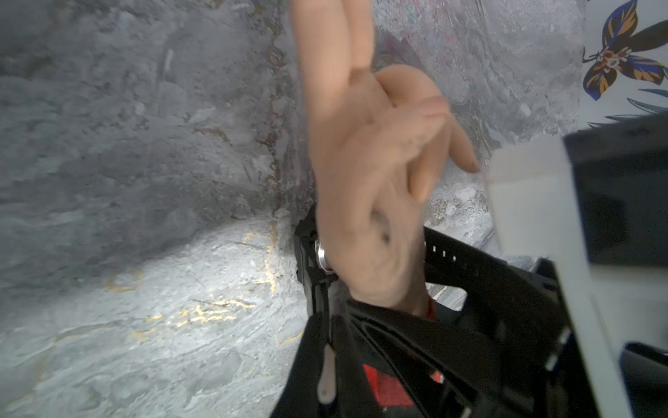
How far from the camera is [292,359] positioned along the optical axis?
17.1cm

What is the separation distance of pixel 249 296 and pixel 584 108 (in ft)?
2.132

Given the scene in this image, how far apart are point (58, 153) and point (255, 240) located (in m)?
0.093

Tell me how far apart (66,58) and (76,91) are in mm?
12

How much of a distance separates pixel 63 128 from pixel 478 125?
0.318m

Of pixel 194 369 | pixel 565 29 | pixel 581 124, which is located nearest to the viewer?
pixel 194 369

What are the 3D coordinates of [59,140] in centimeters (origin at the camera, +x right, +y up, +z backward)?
(-11.3, 2.3, -9.7)

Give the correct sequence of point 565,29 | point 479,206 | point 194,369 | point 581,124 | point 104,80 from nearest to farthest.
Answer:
point 104,80, point 194,369, point 479,206, point 565,29, point 581,124

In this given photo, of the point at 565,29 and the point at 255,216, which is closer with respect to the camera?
the point at 255,216

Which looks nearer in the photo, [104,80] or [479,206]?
[104,80]

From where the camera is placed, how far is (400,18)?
0.179m

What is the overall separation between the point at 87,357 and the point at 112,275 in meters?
0.038

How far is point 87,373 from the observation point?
11.2 cm

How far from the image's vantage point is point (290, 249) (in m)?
0.158

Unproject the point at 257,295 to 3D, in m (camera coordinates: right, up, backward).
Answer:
(-0.046, -0.059, -0.151)

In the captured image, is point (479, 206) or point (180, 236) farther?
point (479, 206)

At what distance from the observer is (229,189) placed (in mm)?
134

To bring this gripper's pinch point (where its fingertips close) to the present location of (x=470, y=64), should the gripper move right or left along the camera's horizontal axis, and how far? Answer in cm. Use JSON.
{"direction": "right", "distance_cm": 14.0}

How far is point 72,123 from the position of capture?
0.323ft

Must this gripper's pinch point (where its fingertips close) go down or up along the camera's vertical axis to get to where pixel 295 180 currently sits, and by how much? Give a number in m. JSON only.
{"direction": "up", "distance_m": 0.061}

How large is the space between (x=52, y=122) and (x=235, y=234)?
0.087m

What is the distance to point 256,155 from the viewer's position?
0.454 feet

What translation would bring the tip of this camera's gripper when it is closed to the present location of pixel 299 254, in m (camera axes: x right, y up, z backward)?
(-0.018, 0.019, -0.046)

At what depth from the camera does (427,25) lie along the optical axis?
194mm

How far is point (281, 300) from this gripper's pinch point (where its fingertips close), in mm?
74

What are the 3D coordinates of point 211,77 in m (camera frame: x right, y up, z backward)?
(-0.061, 0.059, -0.122)

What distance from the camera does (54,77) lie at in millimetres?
94
